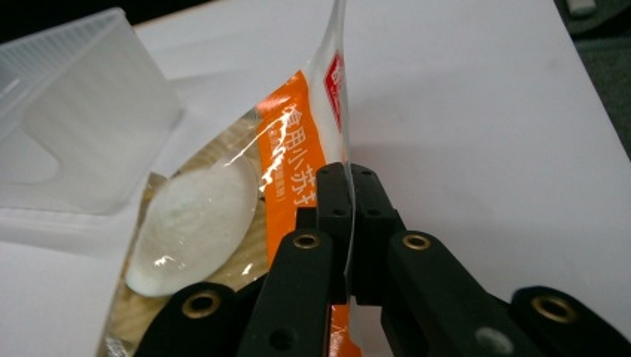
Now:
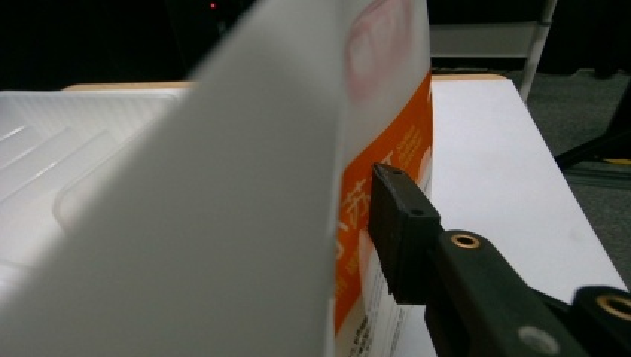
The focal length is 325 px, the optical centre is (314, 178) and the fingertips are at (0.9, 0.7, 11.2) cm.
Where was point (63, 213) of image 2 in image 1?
[33, 128]
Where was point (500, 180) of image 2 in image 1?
[477, 26]
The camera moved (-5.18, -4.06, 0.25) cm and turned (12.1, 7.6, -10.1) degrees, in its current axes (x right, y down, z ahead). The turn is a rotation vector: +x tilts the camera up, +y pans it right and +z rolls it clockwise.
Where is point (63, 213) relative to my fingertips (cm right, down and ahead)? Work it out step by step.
Match in image 1: (33, 128)
Lens distortion: small
With the camera's turn undone = (33, 128) rotated by (-12.1, -7.6, 10.1) degrees = (-33, 137)
Shift in x = -33 − 63 = -96 px
Pixels from centre = -33 − 314 = -347 px
Depth = (focal length × move right − pixels from centre × move ahead) / shift = (325 × (-5.18) − (-347) × 0.25) / (-96) = (-1683.5 − (-86.75)) / (-96) = -1596.75 / (-96) = 16.6 cm
Right of the camera ≈ -13.0 cm
Down from the camera ≈ 1.8 cm
Offset = (right, down, depth) − fingertips = (-13.0, 1.8, 16.6) − (0.9, 0.7, 11.2) = (-13.9, 1.1, 5.4) cm
Between the fingers? no
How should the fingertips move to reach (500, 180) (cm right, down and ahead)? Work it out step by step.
Match in image 1: (477, 26)
Lens distortion: small
With the camera's turn undone = (477, 26) rotated by (-12.1, -7.6, 10.1) degrees = (434, 132)
Shift in x = 434 − 500 = -66 px
Pixels from centre = 434 − 314 = 120 px
Depth = (focal length × move right − pixels from centre × move ahead) / shift = (325 × (-5.18) − 120 × 0.25) / (-66) = (-1683.5 − 30) / (-66) = -1713.5 / (-66) = 26.0 cm
Right of the camera ≈ 15.1 cm
Down from the camera ≈ 0.2 cm
Offset = (right, down, depth) − fingertips = (15.1, 0.2, 26.0) − (0.9, 0.7, 11.2) = (14.2, -0.5, 14.8) cm
Between the fingers? no
